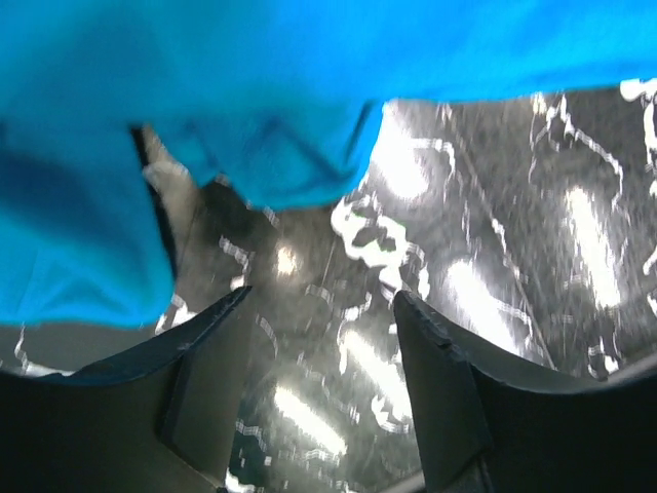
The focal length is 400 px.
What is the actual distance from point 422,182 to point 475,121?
3.1 cm

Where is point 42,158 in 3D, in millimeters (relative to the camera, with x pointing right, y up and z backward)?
(-85, 27, -117)

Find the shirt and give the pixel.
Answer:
(205,113)

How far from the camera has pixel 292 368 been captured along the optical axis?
0.689 ft

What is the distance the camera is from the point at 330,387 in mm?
222

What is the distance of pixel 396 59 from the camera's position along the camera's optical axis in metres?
0.112

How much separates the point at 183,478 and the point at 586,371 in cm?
25.9

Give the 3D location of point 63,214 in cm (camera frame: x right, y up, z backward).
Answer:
(-8.3, 1.1, -12.3)

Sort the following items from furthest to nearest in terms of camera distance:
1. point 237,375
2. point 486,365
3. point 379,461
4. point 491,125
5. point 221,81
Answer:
point 379,461 → point 491,125 → point 237,375 → point 221,81 → point 486,365

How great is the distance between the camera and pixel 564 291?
21.4 cm

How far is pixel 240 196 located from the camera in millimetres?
160

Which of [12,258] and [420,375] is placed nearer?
[420,375]

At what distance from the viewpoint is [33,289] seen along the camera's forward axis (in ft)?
0.491

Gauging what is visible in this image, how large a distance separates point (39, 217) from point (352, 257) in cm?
11.7

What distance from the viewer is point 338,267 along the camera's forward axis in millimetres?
184

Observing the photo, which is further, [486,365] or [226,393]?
[226,393]

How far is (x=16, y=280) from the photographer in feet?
0.481

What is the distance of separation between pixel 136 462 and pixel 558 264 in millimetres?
205
